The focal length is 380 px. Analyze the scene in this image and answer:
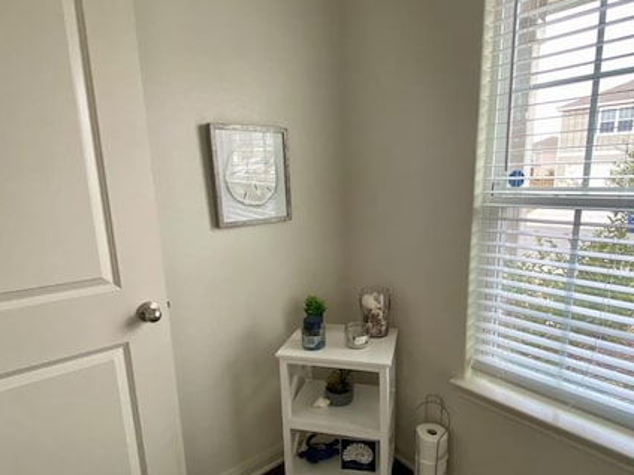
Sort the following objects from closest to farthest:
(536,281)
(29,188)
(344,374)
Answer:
1. (29,188)
2. (536,281)
3. (344,374)

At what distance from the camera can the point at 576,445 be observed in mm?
1109

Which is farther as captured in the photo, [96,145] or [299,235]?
[299,235]

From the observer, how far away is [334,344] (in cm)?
154

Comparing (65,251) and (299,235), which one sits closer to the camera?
(65,251)

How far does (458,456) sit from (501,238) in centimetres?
90

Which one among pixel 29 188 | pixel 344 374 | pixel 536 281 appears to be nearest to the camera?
pixel 29 188

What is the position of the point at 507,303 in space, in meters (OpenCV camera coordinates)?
(0.70, 0.25, 1.33)

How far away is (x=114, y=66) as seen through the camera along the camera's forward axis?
115 centimetres

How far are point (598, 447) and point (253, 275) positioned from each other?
1.32 meters

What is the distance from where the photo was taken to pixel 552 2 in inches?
45.4

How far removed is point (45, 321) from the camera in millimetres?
1090

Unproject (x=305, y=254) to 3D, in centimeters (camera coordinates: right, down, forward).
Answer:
(-4, 9, 177)

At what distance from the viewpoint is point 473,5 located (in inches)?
50.3

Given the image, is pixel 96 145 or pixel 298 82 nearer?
pixel 96 145

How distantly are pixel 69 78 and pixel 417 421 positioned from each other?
1754mm

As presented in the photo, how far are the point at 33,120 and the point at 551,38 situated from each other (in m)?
1.46

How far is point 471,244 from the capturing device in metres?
1.37

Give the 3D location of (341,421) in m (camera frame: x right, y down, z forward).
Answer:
(0.10, 0.74, 1.48)

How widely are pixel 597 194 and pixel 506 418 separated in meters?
0.82

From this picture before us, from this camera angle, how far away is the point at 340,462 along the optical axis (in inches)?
64.3

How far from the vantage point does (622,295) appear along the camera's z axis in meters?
1.05

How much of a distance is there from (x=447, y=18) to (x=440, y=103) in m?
0.28
